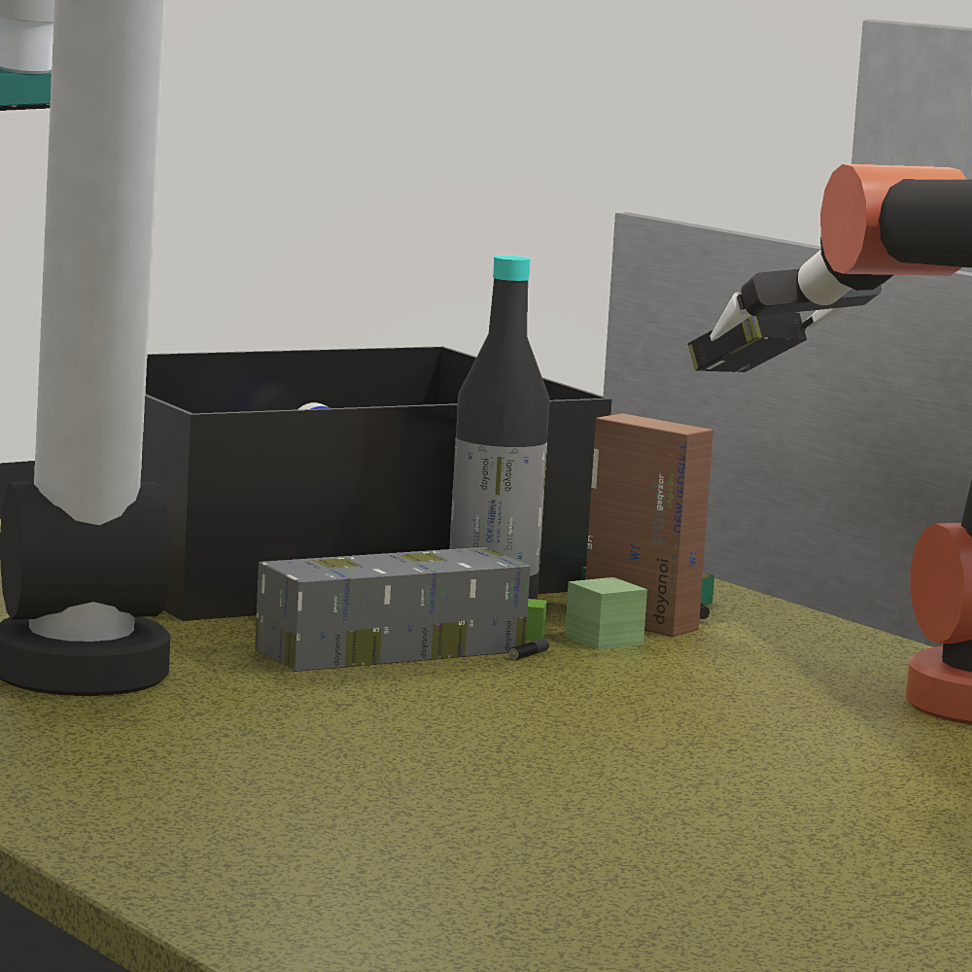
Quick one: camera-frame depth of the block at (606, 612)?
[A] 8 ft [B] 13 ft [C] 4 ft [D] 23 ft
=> [A]
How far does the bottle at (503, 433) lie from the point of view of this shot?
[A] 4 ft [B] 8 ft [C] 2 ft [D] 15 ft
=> [B]
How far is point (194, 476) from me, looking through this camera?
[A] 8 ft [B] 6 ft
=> [A]
